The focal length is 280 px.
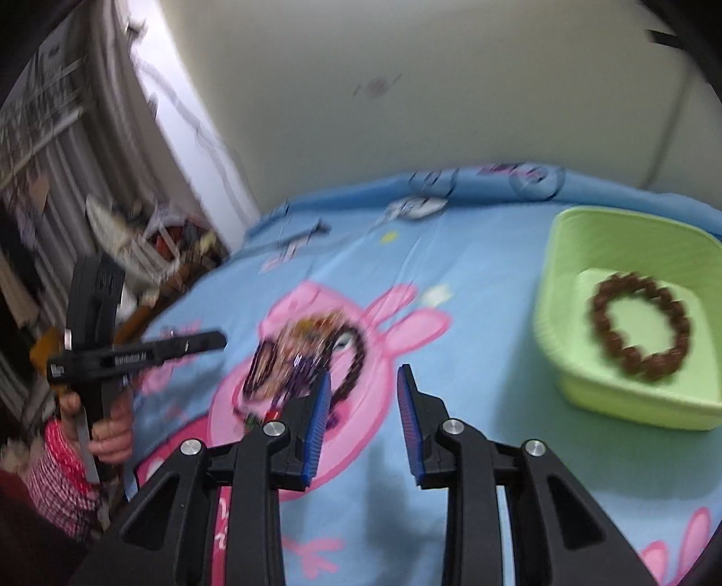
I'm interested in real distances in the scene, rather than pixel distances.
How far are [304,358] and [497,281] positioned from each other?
180 mm

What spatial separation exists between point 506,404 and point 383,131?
0.423 m

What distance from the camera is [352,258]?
0.354 metres

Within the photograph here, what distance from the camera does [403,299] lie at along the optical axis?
0.251 metres

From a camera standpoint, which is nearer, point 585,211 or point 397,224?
point 585,211

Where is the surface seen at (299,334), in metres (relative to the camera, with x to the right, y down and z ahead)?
(-0.061, 0.025, 0.262)

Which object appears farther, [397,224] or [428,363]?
[397,224]

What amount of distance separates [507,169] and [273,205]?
0.624m

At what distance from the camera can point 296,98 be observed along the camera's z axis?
41.7cm

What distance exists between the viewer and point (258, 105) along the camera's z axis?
47.6cm

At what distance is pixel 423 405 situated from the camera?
9.0cm

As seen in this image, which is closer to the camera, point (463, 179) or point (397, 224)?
point (463, 179)

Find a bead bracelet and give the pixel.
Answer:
(641, 325)

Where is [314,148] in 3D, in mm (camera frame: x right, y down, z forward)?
(-99, -324, 493)

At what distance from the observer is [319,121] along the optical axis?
43.4 centimetres

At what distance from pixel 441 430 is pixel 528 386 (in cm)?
10.2

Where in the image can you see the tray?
(632, 397)

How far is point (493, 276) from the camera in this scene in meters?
0.227

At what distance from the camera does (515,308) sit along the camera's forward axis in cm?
19.0
